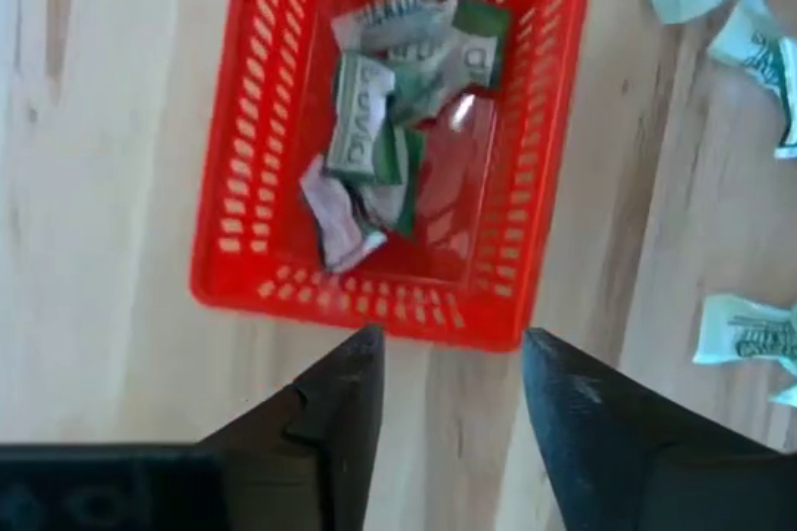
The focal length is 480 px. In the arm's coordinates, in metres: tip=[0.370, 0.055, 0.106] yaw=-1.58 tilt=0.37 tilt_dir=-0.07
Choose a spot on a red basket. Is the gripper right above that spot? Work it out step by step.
Red basket: at (444, 285)
Spot straight below the gripper: (444, 329)
Gap right in the image: about 0.004 m
Gap up in the image: about 0.014 m
Image right, in the arm's axes = (cos(yaw), sin(yaw)) = (cos(-1.58), sin(-1.58)) = (-0.009, -1.000)
Image up, in the arm's axes = (-sin(yaw), cos(yaw)) = (1.000, -0.009)
Move = gap right * image right + gap up * image up = 0.004 * (-0.009, -1.000) + 0.014 * (1.000, -0.009) = (0.014, -0.004) m
Target = tip + move = (0.370, 0.055) + (0.014, -0.004) = (0.384, 0.051) m
Distance to move = sqrt(0.014^2 + (-0.004)^2) = 0.015 m
Lined up (within 0.02 m)? 0.015 < 0.02, so yes
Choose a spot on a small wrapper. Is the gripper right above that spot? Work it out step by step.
Small wrapper: at (349, 236)
Spot straight below the gripper: (444, 329)
Gap right in the image: about -0.037 m
Gap up in the image: about 0.035 m
Image right, in the arm's axes = (cos(yaw), sin(yaw)) = (cos(-1.58), sin(-1.58)) = (-0.009, -1.000)
Image up, in the arm's axes = (-sin(yaw), cos(yaw)) = (1.000, -0.009)
Move = gap right * image right + gap up * image up = -0.037 * (-0.009, -1.000) + 0.035 * (1.000, -0.009) = (0.035, 0.037) m
Target = tip + move = (0.370, 0.055) + (0.035, 0.037) = (0.405, 0.092) m
Distance to move = sqrt(0.035^2 + 0.037^2) = 0.051 m
Lined up (within 0.02 m)? 0.051 >= 0.02, so no
